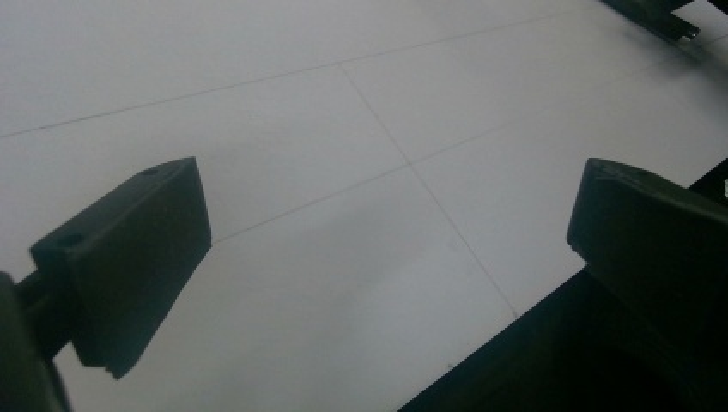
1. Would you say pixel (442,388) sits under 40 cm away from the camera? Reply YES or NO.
YES
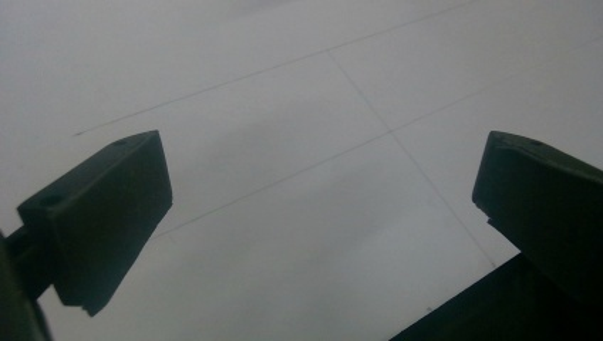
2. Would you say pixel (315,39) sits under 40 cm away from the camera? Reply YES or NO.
YES
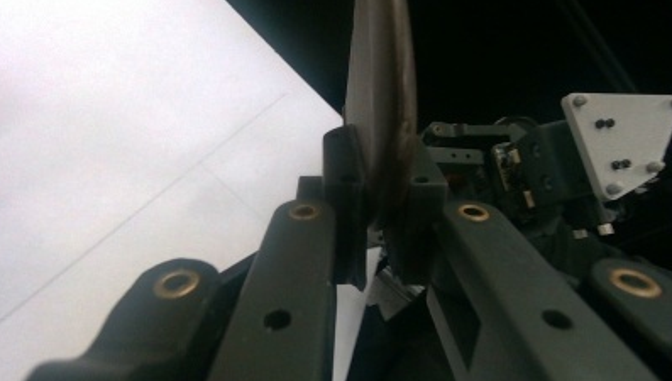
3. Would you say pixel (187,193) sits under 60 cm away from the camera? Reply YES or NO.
YES
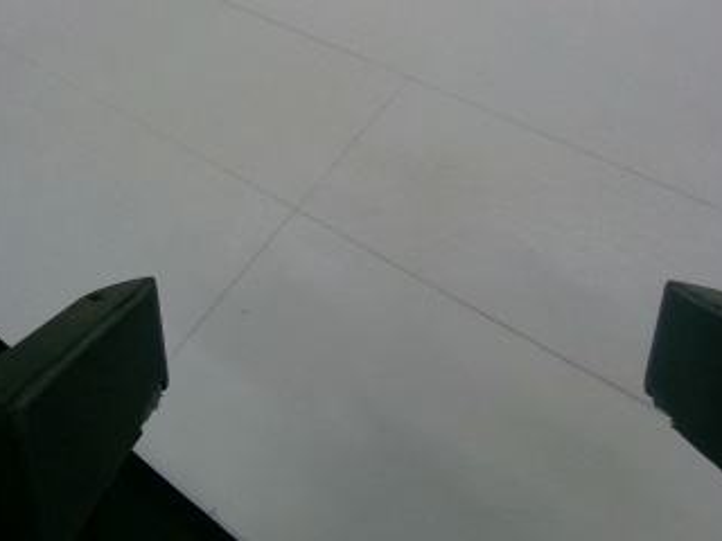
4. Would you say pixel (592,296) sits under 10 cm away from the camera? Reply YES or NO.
NO
